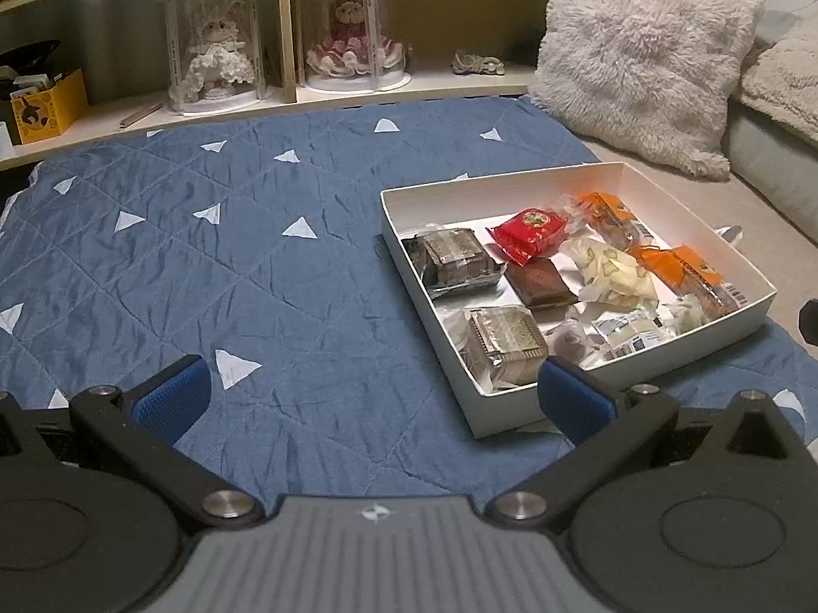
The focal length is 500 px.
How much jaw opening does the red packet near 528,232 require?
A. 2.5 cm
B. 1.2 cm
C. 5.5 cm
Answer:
C
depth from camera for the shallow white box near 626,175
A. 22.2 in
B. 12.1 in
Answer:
A
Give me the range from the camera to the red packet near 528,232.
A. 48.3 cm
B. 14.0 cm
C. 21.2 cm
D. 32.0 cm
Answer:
A
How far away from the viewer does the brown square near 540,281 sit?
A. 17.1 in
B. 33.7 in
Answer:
A
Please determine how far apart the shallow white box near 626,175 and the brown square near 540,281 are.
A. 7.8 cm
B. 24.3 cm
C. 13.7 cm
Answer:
B
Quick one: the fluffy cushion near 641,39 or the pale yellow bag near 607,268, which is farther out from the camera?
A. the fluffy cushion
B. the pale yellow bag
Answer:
A
